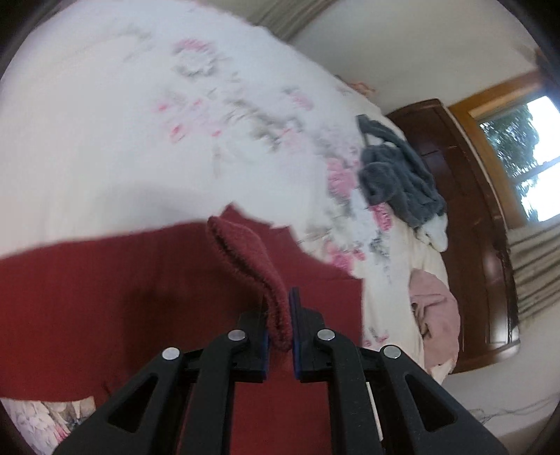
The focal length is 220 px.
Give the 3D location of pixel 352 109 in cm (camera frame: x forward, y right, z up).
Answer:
(88.1, 35.6, 62.4)

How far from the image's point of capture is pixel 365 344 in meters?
0.419

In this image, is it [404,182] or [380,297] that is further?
[404,182]

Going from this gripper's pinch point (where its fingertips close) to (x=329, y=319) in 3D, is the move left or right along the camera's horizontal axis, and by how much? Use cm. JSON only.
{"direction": "right", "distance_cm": 9.5}

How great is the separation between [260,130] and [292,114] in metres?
0.169

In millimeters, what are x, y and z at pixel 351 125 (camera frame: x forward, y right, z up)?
(787, 304, 469)

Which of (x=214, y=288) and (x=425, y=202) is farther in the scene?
(x=425, y=202)

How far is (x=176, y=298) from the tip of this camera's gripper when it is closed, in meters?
0.171

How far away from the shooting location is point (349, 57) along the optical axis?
3.685 ft

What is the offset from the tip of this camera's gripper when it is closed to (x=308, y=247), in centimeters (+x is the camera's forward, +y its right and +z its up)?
(27.9, 5.5, 1.4)

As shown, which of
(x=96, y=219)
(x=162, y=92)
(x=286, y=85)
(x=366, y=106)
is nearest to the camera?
(x=96, y=219)

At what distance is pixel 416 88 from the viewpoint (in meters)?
1.100

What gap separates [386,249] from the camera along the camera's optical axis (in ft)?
1.950

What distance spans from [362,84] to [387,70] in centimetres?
26.9

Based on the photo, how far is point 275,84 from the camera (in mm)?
567

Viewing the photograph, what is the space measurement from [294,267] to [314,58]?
5.136ft

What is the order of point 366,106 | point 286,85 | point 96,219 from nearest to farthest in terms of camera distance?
1. point 96,219
2. point 286,85
3. point 366,106

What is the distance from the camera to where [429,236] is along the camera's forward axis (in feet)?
2.557

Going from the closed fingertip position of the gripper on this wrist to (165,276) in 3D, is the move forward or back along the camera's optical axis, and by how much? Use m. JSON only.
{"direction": "forward", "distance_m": 0.106}

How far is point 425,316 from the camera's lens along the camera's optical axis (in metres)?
0.591

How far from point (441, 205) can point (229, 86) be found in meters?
1.041

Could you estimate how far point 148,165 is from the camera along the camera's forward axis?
0.274 meters

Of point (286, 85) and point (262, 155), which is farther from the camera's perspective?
point (286, 85)

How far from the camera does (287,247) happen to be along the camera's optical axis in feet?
1.256

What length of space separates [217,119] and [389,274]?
1.966 feet

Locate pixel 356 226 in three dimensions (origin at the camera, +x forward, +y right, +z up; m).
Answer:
(0.533, 0.199, 0.026)

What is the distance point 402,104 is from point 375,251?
4.516ft
